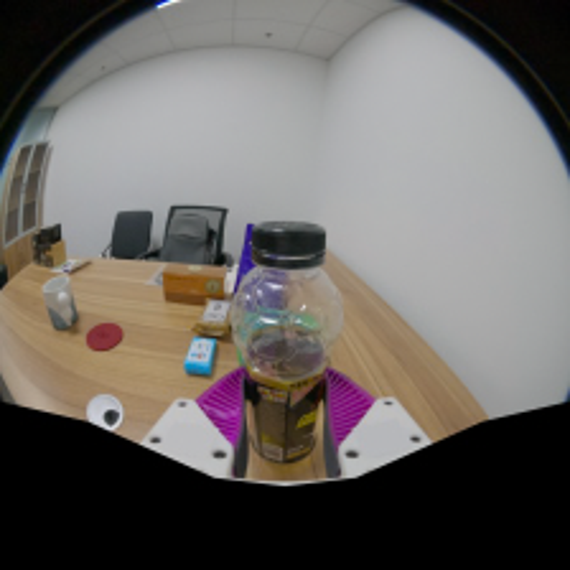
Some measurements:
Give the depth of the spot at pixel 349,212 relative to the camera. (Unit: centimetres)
Around 109.1 cm.
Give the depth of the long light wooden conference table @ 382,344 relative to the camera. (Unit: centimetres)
Around 46.9 cm.
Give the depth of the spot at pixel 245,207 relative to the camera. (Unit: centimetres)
Around 173.2 cm.
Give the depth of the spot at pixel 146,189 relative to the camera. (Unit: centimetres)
Around 150.2 cm.
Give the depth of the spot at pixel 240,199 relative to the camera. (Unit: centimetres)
Around 170.3 cm.
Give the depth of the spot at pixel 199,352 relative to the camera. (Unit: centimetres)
Around 32.8 cm.
